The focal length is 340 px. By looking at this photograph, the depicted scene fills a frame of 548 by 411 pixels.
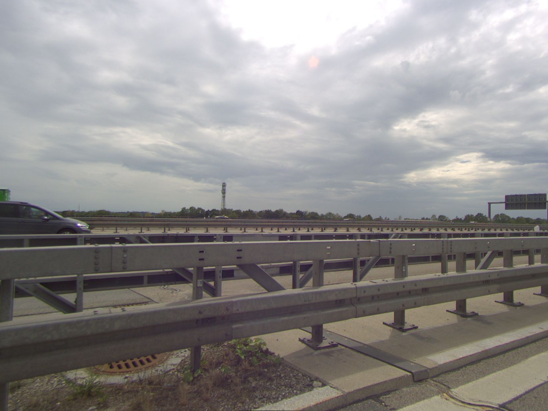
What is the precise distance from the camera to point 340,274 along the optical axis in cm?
835

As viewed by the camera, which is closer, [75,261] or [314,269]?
[314,269]

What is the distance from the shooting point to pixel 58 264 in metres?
8.39

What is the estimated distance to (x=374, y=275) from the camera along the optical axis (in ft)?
27.5

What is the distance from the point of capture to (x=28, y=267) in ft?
26.1

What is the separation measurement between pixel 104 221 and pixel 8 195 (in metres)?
24.0

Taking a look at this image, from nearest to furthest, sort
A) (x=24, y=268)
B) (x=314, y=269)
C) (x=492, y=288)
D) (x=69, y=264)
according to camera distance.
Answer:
1. (x=492, y=288)
2. (x=314, y=269)
3. (x=24, y=268)
4. (x=69, y=264)

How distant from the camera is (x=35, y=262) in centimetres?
850

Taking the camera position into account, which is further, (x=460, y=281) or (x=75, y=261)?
(x=75, y=261)

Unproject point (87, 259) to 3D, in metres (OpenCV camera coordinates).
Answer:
(-5.15, 1.43, 9.27)

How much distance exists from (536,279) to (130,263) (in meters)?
8.84

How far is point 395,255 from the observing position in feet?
13.6

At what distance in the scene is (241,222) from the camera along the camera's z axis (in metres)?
22.6

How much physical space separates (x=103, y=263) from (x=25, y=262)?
5.94 ft

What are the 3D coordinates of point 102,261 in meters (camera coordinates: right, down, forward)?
(-4.69, 1.47, 9.18)

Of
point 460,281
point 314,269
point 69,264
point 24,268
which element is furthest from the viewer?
point 69,264

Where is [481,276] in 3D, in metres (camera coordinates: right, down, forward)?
(2.76, 0.91, 4.51)

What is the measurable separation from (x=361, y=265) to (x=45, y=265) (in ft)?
24.5

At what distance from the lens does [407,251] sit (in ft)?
13.1

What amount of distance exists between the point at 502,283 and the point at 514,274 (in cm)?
49

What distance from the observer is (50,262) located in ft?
28.2

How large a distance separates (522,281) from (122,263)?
8644 millimetres

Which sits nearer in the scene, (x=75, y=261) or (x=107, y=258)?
(x=75, y=261)
